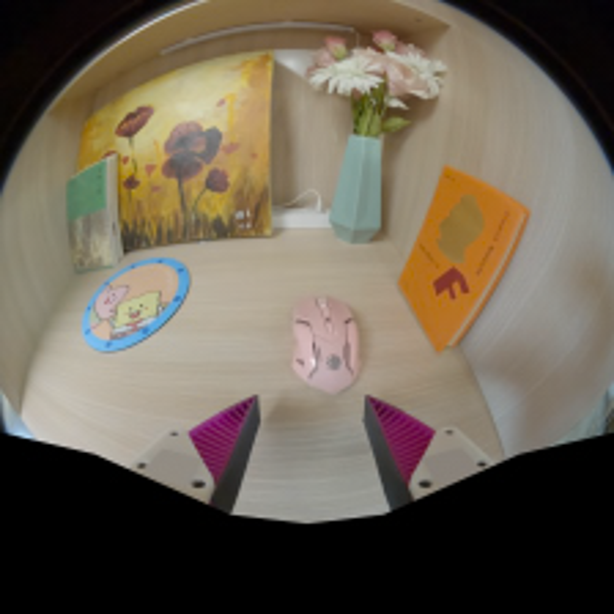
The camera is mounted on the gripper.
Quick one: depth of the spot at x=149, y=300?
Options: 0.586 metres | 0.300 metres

0.300 metres

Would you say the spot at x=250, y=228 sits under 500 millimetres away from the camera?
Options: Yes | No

Yes

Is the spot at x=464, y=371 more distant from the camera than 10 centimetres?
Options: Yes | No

Yes

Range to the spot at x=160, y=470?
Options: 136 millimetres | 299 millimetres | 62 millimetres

62 millimetres

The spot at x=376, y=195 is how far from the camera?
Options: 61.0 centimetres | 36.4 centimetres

36.4 centimetres

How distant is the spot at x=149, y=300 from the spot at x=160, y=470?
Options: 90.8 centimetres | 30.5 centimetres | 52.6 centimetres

30.5 centimetres

